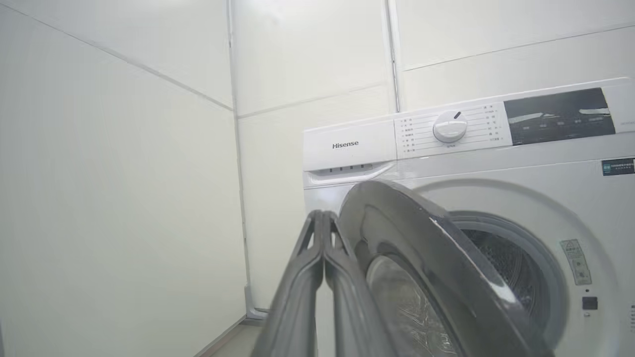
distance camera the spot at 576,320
0.394 m
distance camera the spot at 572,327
0.395 m
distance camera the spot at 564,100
0.371 m
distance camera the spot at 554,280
0.404 m
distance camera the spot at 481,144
0.406 m
